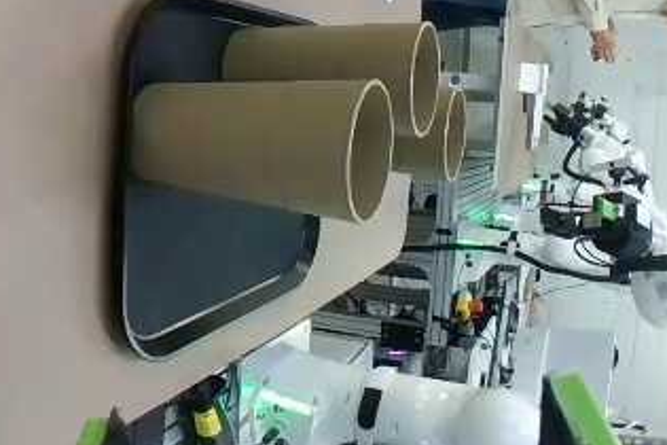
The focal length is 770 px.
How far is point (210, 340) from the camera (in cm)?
61.9
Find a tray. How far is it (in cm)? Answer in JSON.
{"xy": [200, 259], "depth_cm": 59.1}
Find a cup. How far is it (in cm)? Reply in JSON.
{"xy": [301, 145], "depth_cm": 42.8}
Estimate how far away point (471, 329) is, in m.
2.693
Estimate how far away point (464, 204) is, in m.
2.701
